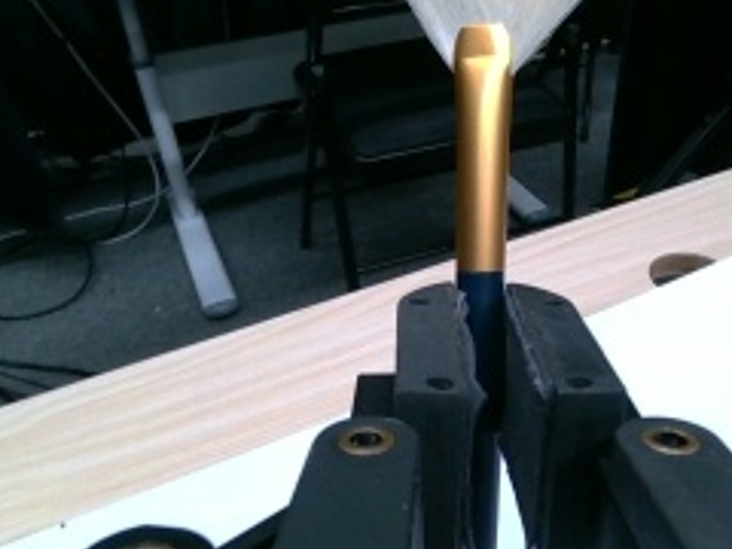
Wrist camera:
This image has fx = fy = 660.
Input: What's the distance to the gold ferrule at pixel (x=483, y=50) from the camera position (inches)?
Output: 3.7 inches
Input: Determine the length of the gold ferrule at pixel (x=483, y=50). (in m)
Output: 0.035 metres
